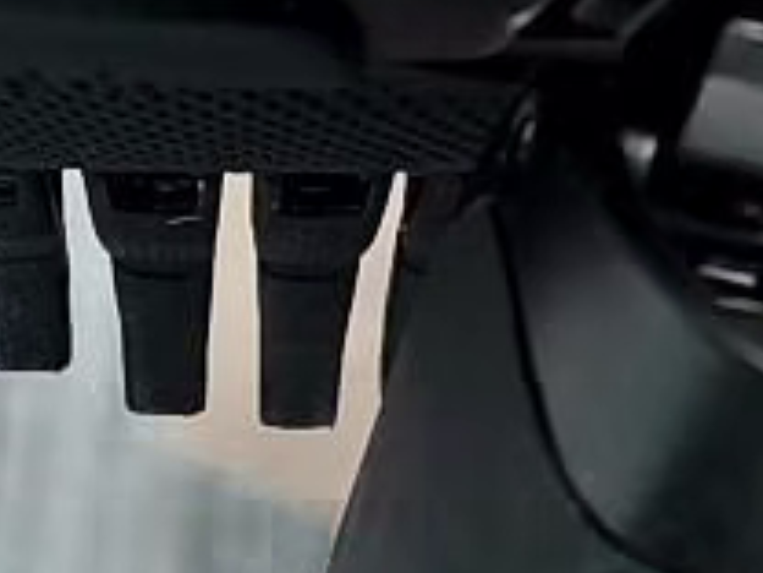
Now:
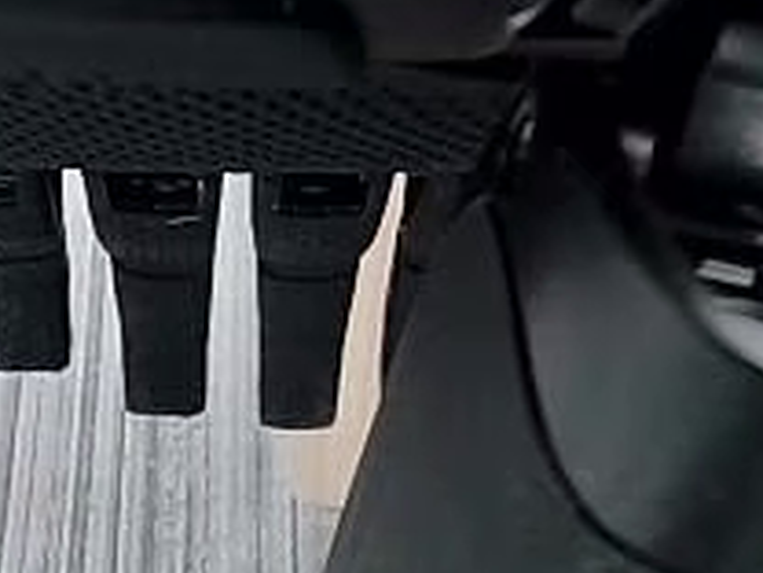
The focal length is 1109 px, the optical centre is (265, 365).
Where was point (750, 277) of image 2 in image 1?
on the gripper
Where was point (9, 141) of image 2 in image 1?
on the gripper
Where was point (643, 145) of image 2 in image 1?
on the gripper
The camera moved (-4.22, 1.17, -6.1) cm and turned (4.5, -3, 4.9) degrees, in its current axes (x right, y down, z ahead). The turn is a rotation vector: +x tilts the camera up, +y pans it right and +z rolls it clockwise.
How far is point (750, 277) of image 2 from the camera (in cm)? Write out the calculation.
Match in image 1: it moves with the camera, so can't triangulate
Depth by eye: about 6.2 cm
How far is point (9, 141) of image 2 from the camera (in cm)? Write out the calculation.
Match in image 1: it moves with the camera, so can't triangulate
Depth by eye: about 8.3 cm
